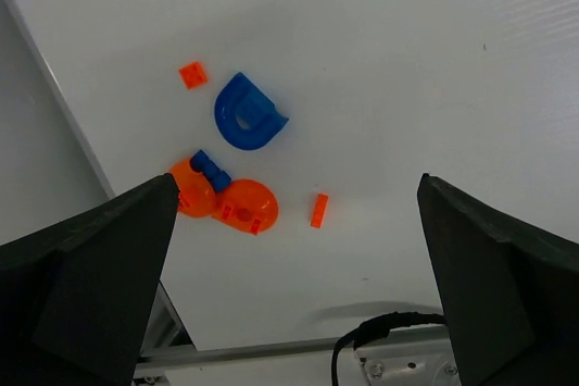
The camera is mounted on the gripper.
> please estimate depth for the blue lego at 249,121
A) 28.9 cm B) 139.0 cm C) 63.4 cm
A) 28.9 cm
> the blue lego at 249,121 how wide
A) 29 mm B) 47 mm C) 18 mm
B) 47 mm
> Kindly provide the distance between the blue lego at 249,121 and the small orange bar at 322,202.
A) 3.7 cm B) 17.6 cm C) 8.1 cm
C) 8.1 cm
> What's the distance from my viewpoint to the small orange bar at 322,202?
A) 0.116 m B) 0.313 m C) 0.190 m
B) 0.313 m
